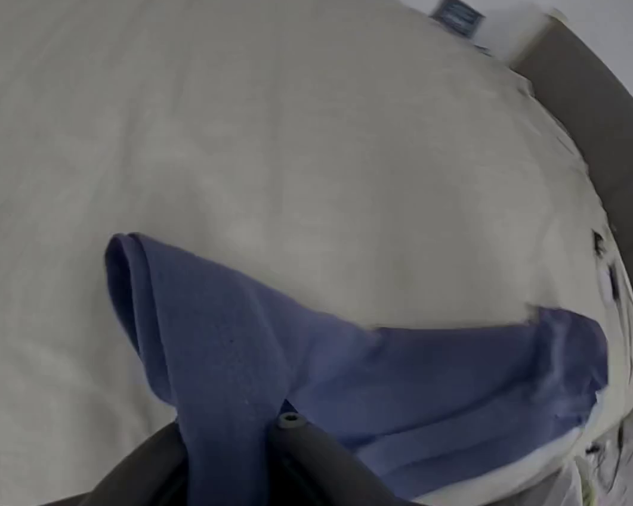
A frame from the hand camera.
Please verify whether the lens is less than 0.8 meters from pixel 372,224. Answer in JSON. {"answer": true}
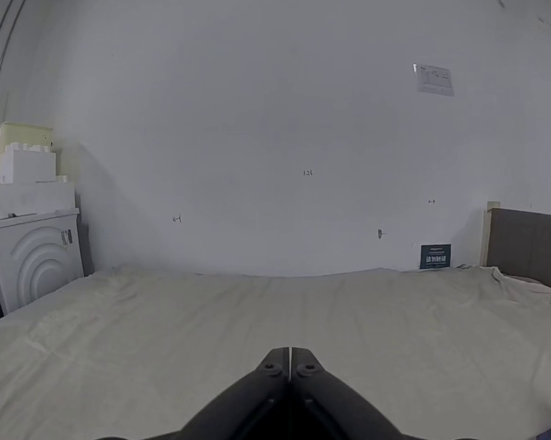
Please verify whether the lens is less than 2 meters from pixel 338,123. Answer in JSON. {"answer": true}
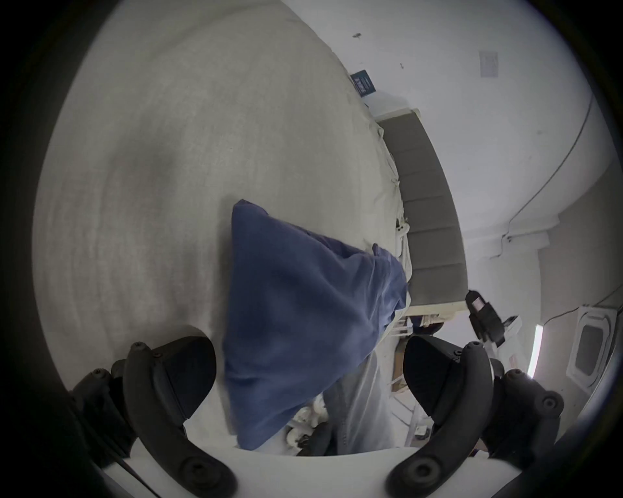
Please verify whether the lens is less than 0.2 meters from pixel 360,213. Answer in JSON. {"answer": false}
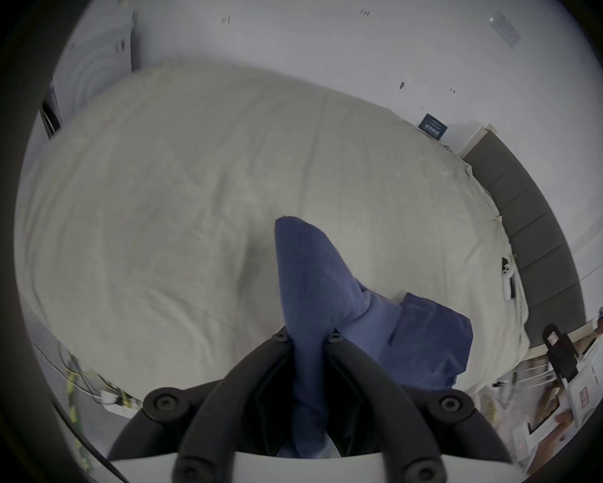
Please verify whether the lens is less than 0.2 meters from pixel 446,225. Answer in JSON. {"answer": false}
